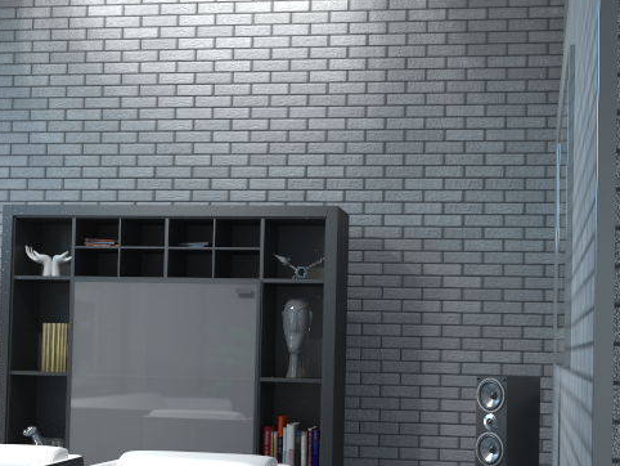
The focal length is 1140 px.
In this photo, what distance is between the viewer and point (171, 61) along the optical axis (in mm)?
7108

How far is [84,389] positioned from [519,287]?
99.9 inches

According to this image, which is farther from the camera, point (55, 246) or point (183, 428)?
point (55, 246)

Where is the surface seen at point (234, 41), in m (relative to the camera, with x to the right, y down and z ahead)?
(-0.45, -1.16, 7.04)

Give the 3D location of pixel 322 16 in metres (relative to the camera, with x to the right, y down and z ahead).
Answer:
(0.08, -1.30, 6.95)

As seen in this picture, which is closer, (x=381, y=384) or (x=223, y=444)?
(x=223, y=444)

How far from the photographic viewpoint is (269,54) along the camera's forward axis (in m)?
6.99

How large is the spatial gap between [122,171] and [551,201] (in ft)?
8.54

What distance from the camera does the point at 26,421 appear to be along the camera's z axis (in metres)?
6.68

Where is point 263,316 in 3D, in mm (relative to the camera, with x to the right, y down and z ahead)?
(-257, 457, 6259)

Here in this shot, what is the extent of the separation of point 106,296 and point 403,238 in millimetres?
1745

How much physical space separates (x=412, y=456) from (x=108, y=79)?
2.96 m

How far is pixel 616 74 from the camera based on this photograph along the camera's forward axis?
213 cm

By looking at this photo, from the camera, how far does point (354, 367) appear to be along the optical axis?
669cm

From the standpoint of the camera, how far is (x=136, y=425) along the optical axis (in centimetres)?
630

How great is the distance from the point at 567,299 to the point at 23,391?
4.04 metres

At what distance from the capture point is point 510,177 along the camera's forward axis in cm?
663

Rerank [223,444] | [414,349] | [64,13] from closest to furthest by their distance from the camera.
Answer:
[223,444], [414,349], [64,13]

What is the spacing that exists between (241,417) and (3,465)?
1744 millimetres

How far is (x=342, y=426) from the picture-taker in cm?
640

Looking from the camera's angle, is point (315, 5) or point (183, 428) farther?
point (315, 5)

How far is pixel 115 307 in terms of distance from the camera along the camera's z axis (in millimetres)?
6391

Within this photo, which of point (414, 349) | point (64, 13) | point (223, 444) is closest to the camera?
point (223, 444)
